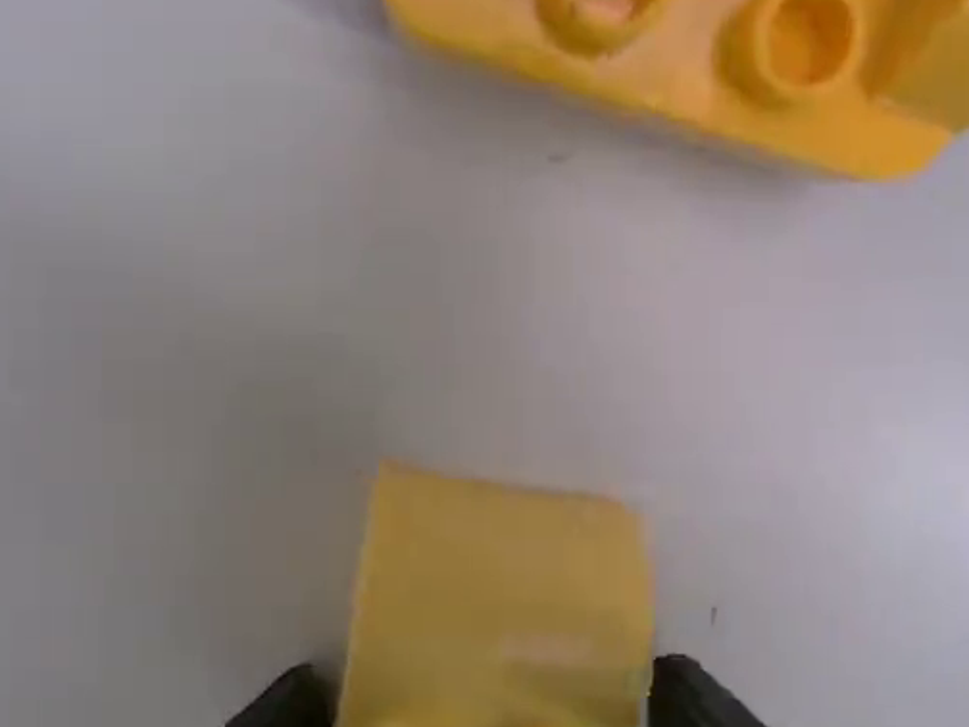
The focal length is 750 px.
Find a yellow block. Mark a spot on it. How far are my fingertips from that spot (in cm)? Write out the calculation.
Where the fingertips would meet: pixel (491, 701), depth ≈ 9.5 cm
Yellow block: pixel (498, 676), depth ≈ 7.4 cm
Forward = object depth − fingertip depth = 7.4 − 9.5 = -2.1 cm
Right of the fingertips ≈ 0.1 cm
Down from the fingertips ≈ -1.0 cm
Total distance = √(forward² + right² + down²) = √((-2.1)² + 0.1² + (-1.0)²) = 2.3 cm
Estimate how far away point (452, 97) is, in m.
0.080
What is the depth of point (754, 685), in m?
0.108
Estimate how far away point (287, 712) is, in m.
0.078
